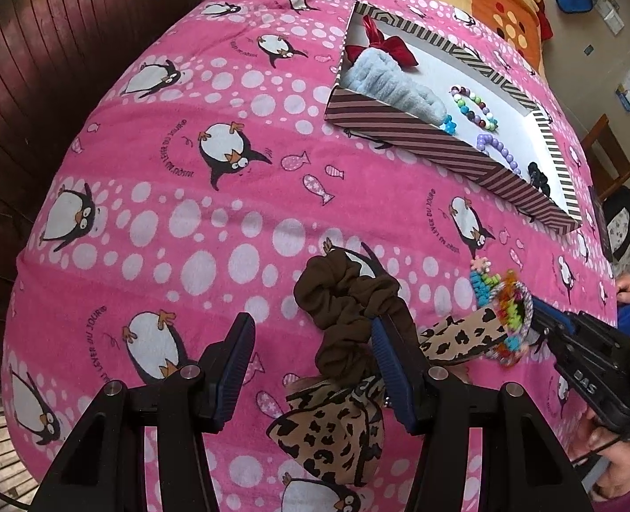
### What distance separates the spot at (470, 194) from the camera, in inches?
about 8.1 in

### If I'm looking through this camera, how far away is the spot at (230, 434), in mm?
about 116 mm

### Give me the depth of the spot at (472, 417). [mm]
about 62 mm

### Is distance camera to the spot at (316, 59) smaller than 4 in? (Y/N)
N

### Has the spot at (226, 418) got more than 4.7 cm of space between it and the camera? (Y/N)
Y

